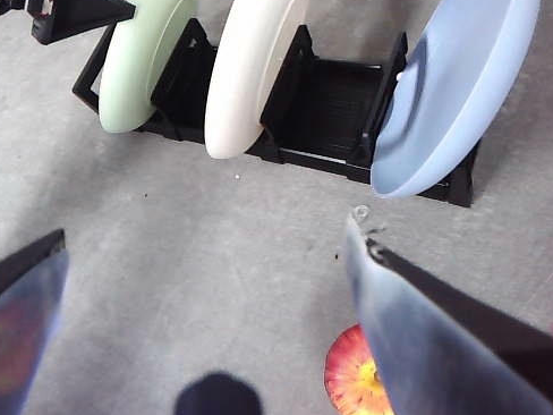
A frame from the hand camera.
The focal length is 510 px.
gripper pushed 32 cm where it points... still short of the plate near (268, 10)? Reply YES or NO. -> NO
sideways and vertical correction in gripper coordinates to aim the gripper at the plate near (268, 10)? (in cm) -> You'd move 4.0 cm to the right and 3.1 cm up.
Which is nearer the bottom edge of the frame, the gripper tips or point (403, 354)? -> Point (403, 354) is closer to the bottom edge than the gripper tips.
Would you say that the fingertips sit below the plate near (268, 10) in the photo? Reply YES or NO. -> YES.
